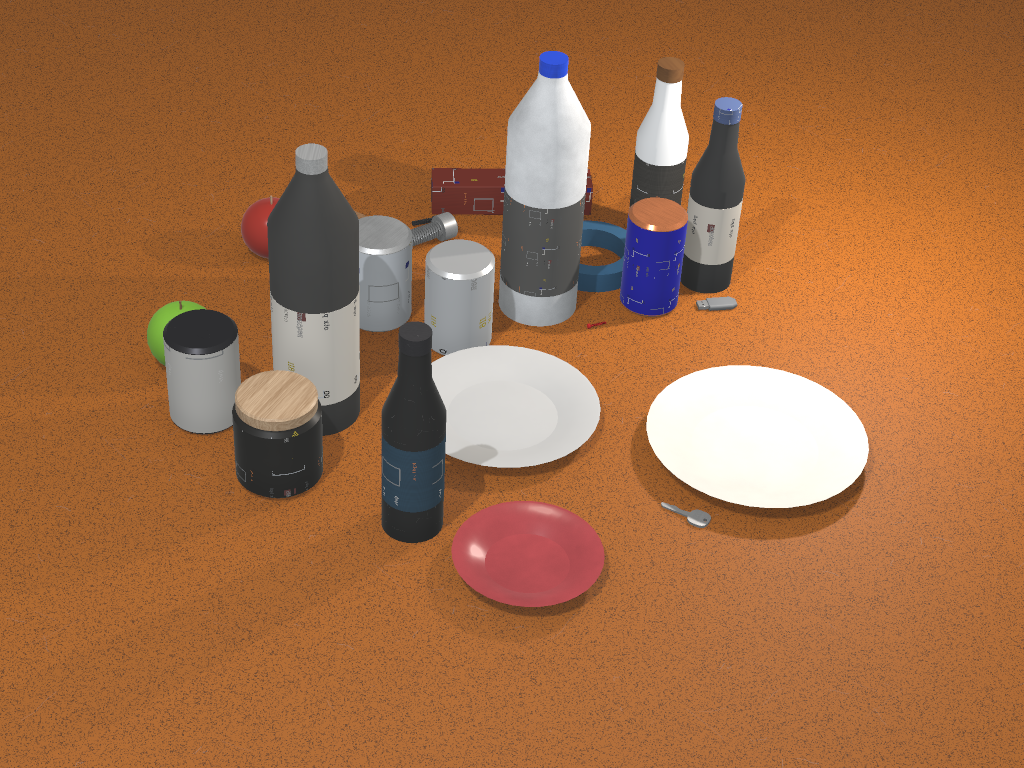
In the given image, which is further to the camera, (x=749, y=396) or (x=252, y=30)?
(x=252, y=30)

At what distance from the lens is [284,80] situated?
2.445 meters

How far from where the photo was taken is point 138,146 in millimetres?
2296

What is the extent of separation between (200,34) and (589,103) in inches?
21.87

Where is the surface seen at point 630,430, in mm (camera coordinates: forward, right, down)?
(1902, 123, 48)

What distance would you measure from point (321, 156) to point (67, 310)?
46.2 centimetres

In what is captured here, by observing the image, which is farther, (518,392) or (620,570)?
(518,392)

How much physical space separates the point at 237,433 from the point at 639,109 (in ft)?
2.942

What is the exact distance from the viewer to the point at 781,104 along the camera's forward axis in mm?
2457

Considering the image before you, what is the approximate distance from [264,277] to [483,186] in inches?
11.45

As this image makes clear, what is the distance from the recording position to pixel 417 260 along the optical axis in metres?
2.128

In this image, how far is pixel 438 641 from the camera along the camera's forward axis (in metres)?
1.654

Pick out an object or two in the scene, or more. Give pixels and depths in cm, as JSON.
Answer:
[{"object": "bottle", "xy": [413, 443], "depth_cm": 167.6}]

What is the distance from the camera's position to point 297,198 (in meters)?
1.721

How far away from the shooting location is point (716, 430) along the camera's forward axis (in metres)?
1.902

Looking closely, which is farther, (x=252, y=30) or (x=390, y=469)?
(x=252, y=30)

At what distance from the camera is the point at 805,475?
1.852 meters

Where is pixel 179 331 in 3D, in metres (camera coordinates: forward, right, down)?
(1.817, -0.331, -0.052)
